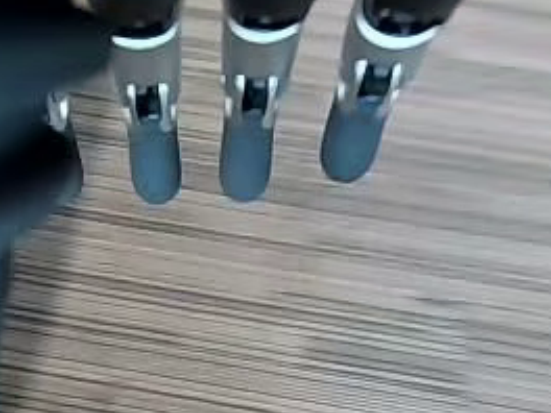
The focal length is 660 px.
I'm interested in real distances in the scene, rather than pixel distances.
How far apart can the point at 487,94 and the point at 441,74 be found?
4.7 centimetres

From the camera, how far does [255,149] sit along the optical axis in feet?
0.614

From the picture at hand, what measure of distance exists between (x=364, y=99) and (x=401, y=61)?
0.017 meters

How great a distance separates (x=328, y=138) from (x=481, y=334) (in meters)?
0.402

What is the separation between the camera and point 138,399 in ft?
1.582

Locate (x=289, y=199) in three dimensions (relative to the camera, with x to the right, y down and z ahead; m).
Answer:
(0.012, -0.006, 0.618)

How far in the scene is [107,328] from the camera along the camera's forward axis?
51.6 centimetres

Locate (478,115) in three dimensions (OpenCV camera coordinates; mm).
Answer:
(182, -78, 700)

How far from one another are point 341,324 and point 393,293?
0.053m

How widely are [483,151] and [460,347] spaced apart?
20.6 centimetres

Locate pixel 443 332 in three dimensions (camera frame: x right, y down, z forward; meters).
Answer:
(0.129, 0.101, 0.549)

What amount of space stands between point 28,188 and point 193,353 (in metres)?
0.470

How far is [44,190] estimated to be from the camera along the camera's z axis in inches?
2.40

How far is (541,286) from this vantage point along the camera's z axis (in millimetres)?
587

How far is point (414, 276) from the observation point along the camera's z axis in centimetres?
58.0

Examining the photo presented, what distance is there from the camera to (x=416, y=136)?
67.7 centimetres

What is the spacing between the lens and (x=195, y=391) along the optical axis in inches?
19.38

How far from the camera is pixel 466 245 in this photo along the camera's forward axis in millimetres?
605
